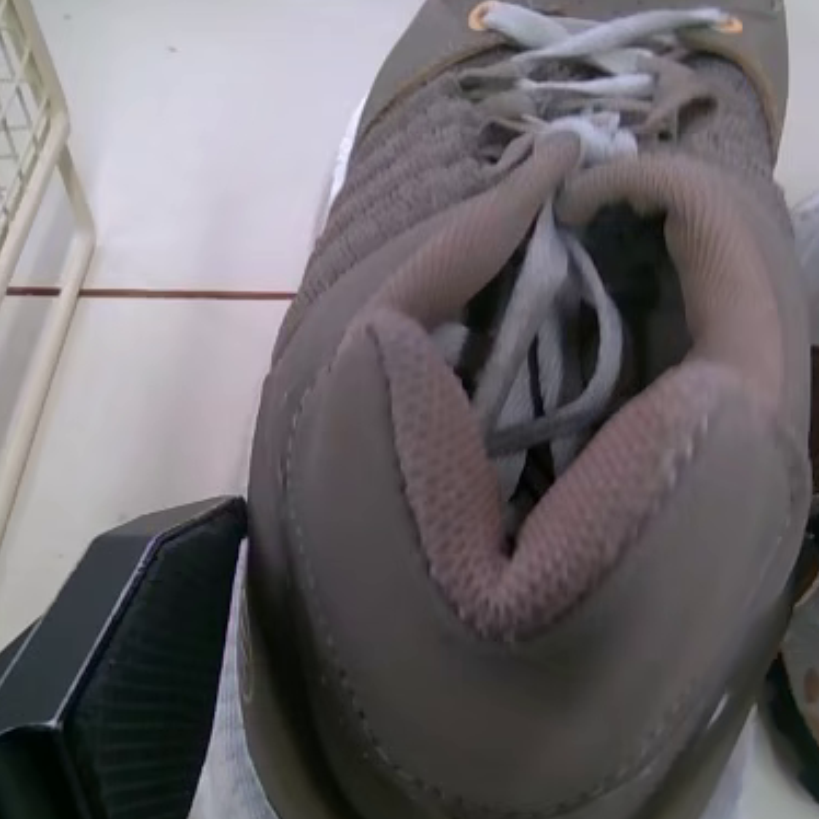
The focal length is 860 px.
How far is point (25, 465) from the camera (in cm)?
18.9
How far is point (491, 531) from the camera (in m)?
0.07
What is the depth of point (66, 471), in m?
0.19
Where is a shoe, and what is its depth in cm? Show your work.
Location: (522, 325)
Edges: (261, 401), (803, 432)
Apparent size = √((803 - 261)² + (432 - 401)²) = 543 px
Physical size ≈ 5.5 cm
Depth = focal length × physical size / apparent size = 860 × 5.5 / 543 = 8.7 cm
